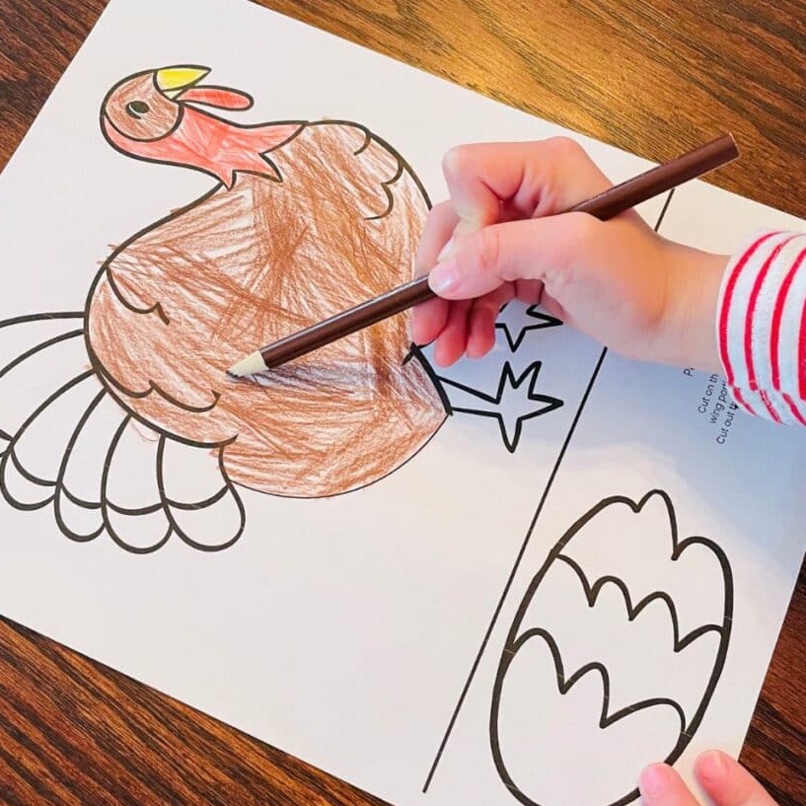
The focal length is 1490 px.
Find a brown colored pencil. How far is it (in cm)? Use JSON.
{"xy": [423, 287], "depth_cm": 46.1}
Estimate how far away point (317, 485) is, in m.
0.467
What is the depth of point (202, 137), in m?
0.499
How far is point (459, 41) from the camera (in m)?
0.510
